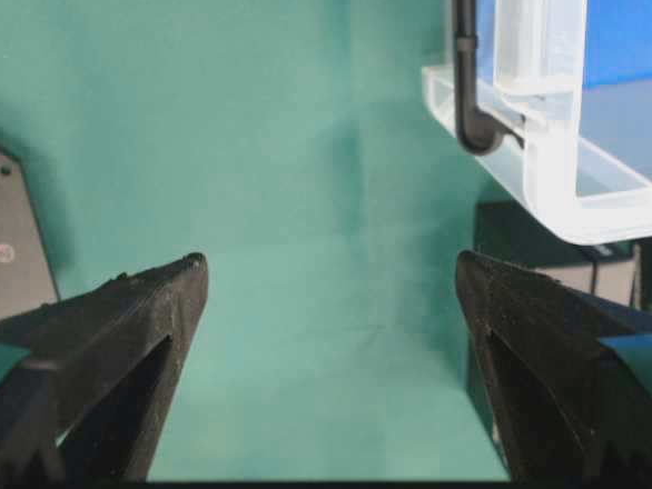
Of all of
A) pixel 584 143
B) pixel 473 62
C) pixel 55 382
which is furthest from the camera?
pixel 584 143

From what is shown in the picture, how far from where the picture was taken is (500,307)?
0.429 feet

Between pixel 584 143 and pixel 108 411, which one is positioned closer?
pixel 108 411

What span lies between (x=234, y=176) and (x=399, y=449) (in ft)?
0.771

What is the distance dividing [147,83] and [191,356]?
0.169 meters

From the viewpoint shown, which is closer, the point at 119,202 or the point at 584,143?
the point at 584,143

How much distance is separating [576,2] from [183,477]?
0.389m

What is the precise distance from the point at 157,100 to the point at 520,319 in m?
0.287

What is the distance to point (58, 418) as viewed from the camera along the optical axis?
0.092m

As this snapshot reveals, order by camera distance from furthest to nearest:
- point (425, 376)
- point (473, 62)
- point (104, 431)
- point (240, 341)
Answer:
point (425, 376) > point (240, 341) > point (473, 62) > point (104, 431)

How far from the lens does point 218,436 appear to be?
468 millimetres

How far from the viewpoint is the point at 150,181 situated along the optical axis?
1.259 feet

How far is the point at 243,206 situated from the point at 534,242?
0.527ft

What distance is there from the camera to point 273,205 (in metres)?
0.402

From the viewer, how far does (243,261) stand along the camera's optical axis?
1.359ft

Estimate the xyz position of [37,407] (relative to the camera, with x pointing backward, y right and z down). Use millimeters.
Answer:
(-89, -36, 21)

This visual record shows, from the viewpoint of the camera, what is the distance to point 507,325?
4.96 inches

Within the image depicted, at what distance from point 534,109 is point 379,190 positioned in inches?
7.08

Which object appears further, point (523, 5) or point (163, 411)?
point (523, 5)

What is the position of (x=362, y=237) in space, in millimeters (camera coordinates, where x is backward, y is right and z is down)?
(-421, 21, -4)

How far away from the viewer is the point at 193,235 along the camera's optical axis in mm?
402

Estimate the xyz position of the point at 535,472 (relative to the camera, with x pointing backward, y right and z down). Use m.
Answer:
(-0.123, 0.036, 0.040)

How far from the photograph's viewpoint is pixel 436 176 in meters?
0.413
